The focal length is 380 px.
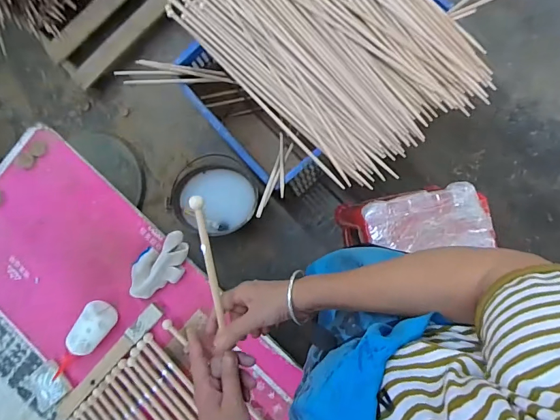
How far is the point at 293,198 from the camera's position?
1.362m

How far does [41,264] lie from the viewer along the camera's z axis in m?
0.810

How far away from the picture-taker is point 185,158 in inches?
56.76

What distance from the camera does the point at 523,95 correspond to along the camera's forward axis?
128.1 cm

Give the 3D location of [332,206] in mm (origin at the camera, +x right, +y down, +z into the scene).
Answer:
(183, -11, 1339)

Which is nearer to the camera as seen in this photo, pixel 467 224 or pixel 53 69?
pixel 467 224

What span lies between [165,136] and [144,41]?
358 millimetres

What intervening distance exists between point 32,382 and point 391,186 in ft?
3.627

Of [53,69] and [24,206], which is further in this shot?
[53,69]

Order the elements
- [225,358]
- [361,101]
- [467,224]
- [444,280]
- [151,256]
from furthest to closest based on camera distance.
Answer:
1. [361,101]
2. [467,224]
3. [151,256]
4. [225,358]
5. [444,280]

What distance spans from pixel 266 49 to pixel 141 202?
2.512 feet

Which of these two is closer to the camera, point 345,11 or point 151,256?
point 151,256

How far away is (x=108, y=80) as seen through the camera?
1432 mm

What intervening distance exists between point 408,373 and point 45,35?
5.379 feet

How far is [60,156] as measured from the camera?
0.788 meters

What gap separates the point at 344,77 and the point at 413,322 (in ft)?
2.389

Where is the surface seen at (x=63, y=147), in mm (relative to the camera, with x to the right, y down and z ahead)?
(-442, -127, 780)

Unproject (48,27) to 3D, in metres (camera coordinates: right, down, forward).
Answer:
(-0.833, -0.656, 1.376)

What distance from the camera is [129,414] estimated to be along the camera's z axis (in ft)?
2.394

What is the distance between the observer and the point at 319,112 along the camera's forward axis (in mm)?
956

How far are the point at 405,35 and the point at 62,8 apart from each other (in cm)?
120.1

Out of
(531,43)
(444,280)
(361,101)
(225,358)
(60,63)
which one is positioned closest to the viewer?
(444,280)

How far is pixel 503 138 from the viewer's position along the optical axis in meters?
1.296
